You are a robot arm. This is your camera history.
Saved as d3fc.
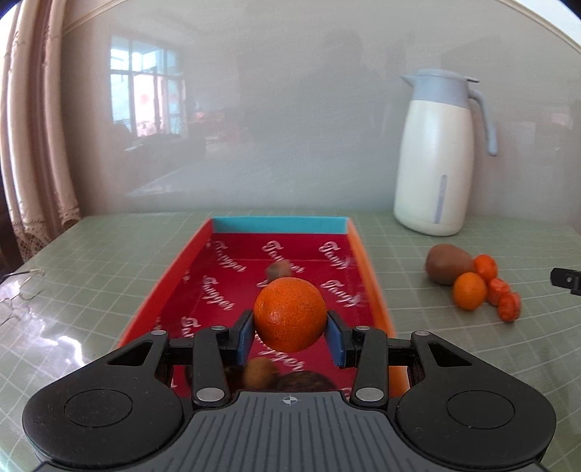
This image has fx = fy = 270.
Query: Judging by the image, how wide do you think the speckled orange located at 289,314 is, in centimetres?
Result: 3.5
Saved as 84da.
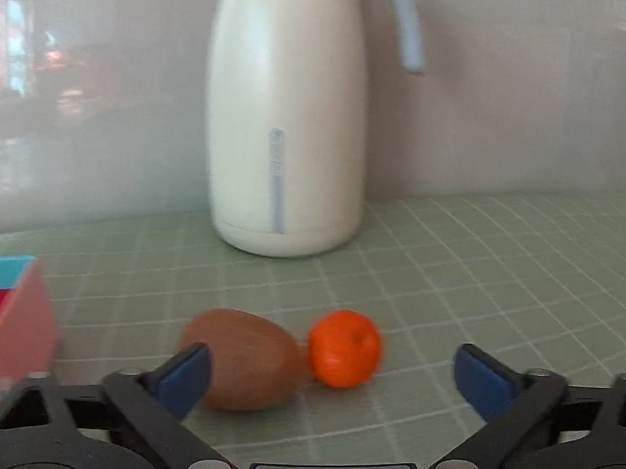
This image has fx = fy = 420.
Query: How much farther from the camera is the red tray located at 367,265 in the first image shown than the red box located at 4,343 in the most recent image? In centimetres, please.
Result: 6.8
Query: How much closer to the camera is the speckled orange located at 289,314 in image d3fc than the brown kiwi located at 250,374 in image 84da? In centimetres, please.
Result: 5.4
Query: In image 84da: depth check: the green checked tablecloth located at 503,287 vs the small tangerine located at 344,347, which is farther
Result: green checked tablecloth
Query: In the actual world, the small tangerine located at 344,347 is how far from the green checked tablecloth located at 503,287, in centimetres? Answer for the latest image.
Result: 16.0
